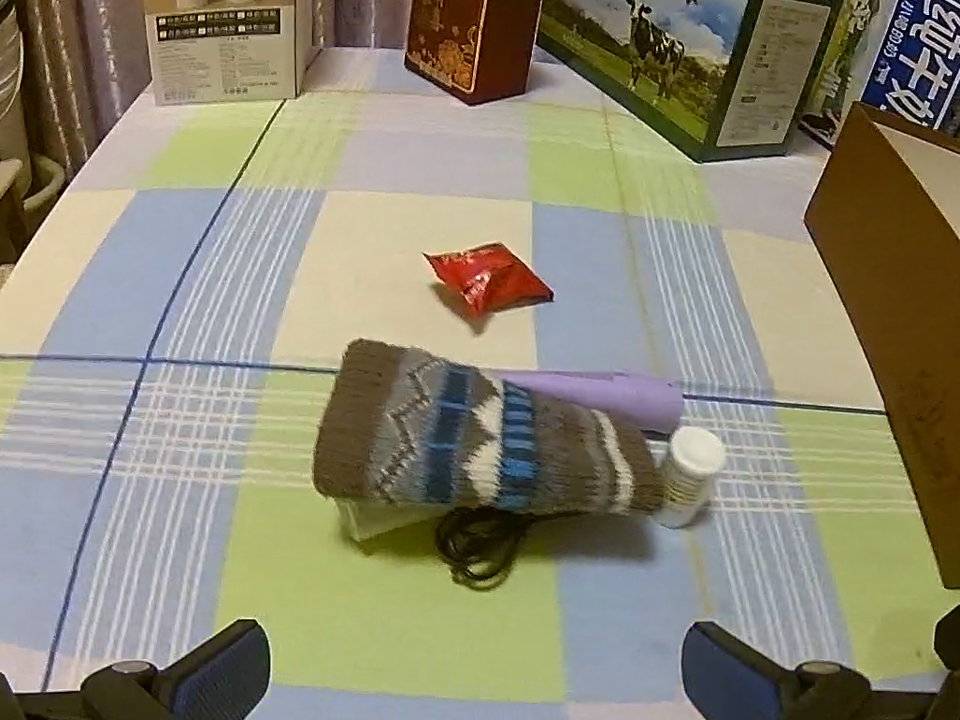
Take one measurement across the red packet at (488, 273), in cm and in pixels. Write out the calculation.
Physical span ≈ 4.0 cm
Edge pixels: (483, 244), (496, 313)
Apparent span = √((496 − 483)² + (313 − 244)²) = 70 px
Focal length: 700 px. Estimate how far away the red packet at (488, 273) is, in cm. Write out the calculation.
Distance = focal length × physical span ÷ apparent span = 700 × 4.0 ÷ 70 = 40.0 cm
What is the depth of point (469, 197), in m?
0.464
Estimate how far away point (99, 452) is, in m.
0.313
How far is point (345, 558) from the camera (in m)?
0.297
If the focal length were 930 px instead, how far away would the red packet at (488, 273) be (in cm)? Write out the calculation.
Distance = focal length × physical span ÷ apparent span = 930 × 4.0 ÷ 70 = 53.1 cm
